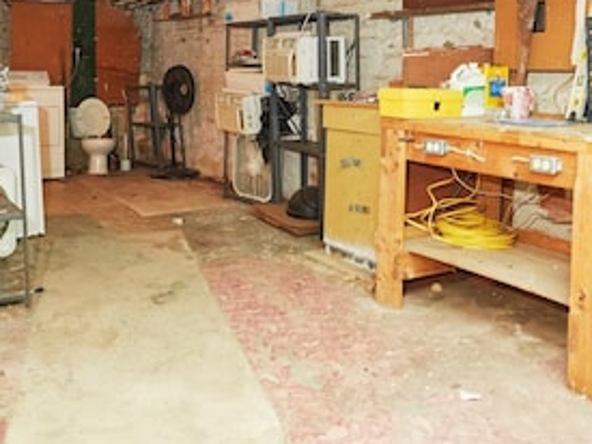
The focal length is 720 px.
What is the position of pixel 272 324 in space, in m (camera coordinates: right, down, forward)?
(-0.12, 0.50, 3.52)

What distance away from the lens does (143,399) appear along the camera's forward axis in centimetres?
270

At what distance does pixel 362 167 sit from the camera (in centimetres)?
440

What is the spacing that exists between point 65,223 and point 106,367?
9.97 feet

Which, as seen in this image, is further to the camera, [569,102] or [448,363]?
[569,102]

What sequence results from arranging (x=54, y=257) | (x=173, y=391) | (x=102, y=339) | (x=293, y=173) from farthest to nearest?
(x=293, y=173) → (x=54, y=257) → (x=102, y=339) → (x=173, y=391)

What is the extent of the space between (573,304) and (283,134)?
12.8 ft

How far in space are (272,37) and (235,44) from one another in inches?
56.8

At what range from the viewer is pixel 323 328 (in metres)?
3.45

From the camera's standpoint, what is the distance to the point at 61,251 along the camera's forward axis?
4.87 metres

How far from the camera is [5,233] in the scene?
4.50 m

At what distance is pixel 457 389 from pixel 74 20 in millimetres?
7855

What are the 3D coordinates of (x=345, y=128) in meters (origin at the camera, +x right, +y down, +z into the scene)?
(0.30, -0.58, 4.48)

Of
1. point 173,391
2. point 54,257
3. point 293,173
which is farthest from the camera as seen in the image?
point 293,173

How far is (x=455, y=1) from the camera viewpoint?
4.44m

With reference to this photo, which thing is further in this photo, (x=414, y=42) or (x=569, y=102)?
(x=414, y=42)

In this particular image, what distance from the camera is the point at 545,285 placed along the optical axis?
122 inches

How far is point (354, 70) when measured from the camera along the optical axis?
5.65 m

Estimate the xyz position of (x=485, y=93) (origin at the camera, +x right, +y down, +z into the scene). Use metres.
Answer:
(1.01, -0.68, 3.86)

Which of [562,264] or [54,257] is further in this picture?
[54,257]

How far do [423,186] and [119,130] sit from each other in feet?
19.8

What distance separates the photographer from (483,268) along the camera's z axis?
3348 millimetres

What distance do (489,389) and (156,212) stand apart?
3976mm
